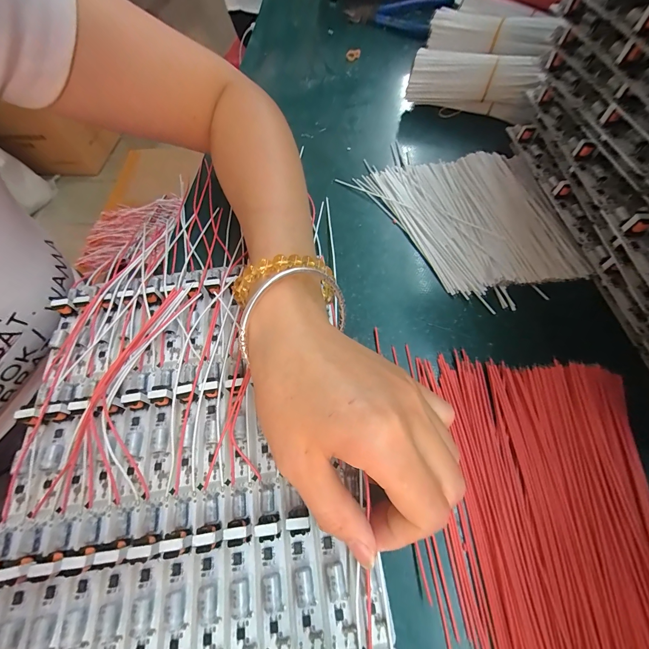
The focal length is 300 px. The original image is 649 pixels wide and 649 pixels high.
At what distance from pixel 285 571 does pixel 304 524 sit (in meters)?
0.026

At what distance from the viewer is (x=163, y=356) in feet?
0.665

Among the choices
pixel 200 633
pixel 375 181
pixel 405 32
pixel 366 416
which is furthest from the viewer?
pixel 405 32

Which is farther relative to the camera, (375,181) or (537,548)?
(375,181)

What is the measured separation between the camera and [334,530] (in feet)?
0.420

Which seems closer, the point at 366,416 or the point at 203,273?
the point at 366,416

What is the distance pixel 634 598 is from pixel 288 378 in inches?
6.80

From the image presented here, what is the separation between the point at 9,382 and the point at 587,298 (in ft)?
1.357

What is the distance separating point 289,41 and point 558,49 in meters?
1.181

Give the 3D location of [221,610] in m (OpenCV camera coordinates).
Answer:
(-0.048, 0.134, 0.142)

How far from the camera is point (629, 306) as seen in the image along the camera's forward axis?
0.620 ft

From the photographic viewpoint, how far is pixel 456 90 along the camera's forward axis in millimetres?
281

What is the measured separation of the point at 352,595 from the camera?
0.143 m

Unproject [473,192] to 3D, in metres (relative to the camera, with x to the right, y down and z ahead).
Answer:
(0.126, -0.111, 0.256)

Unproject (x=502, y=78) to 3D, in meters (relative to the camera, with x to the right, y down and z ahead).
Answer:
(0.155, -0.215, 0.264)

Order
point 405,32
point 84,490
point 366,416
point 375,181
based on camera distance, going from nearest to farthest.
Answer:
point 366,416 → point 84,490 → point 375,181 → point 405,32

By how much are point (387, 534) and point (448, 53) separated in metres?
0.379

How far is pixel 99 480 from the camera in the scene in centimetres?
16.8

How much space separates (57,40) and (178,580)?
0.998ft

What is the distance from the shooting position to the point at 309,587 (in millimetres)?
139

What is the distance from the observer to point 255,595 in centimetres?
14.4

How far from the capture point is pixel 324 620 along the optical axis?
0.454 feet

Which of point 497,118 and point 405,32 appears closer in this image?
point 497,118
